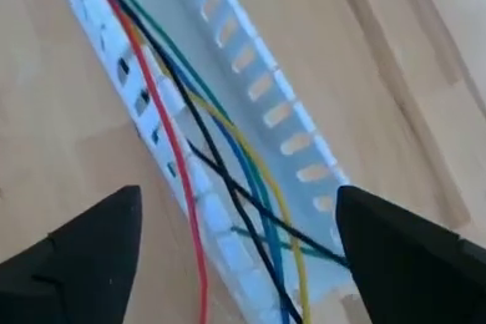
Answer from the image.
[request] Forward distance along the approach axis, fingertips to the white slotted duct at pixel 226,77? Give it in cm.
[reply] 8
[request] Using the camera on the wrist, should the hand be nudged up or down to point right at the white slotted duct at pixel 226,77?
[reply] up
